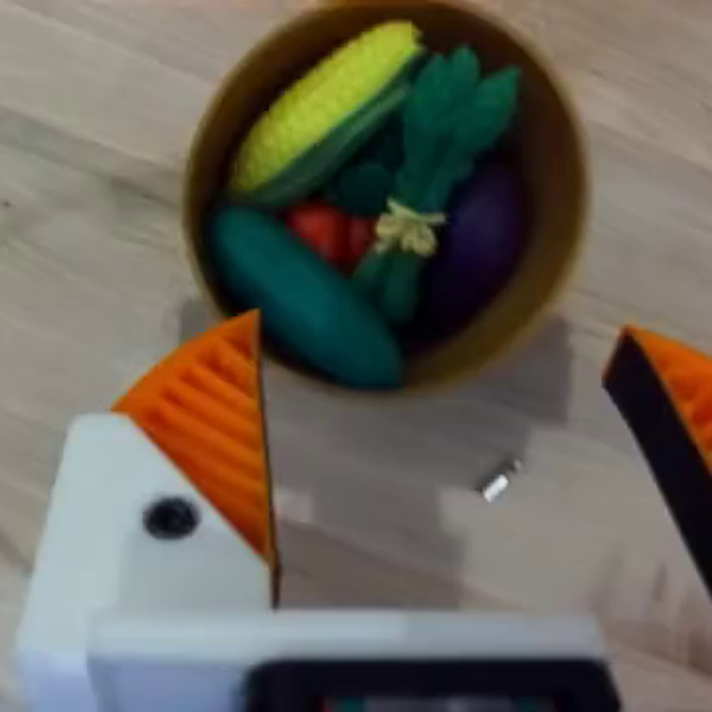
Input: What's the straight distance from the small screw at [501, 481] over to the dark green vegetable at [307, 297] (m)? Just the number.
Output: 0.147
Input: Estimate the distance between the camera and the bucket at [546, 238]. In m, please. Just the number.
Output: 0.274
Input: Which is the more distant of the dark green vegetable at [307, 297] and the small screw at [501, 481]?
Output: small screw
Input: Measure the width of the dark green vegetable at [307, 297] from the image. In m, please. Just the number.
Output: 0.036
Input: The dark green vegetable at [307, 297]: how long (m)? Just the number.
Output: 0.095
